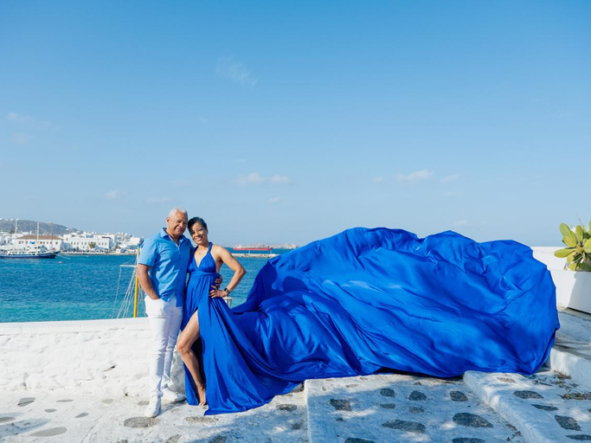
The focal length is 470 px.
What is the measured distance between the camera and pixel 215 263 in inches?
163

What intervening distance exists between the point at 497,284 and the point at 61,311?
23.7 metres

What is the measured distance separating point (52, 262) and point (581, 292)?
3312 inches

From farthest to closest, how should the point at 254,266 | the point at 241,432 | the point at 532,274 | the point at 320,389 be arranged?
the point at 254,266 → the point at 532,274 → the point at 320,389 → the point at 241,432

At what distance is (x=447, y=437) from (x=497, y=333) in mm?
1650

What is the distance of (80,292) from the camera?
3332 cm

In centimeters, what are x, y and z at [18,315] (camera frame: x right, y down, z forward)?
(-1341, 455, 2233)

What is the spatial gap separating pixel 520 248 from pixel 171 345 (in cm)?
390

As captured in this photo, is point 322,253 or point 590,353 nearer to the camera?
point 590,353

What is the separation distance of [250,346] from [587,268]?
482 cm

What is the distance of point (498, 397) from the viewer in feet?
11.4

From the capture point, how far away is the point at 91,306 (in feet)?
83.8

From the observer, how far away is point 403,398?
3762mm

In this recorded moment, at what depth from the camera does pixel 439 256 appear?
5241mm

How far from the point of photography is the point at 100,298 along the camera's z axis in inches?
1171

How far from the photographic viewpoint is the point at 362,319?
457cm

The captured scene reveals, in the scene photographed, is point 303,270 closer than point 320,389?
No

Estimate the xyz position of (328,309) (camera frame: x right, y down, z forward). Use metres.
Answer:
(0.32, 0.87, 4.60)

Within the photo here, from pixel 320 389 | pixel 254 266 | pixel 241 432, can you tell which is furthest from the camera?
pixel 254 266

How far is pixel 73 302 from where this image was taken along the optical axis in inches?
1065

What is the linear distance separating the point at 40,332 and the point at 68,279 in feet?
144

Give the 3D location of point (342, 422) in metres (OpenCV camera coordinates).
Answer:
(0.33, 1.41, 3.26)

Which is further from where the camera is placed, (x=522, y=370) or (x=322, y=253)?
(x=322, y=253)
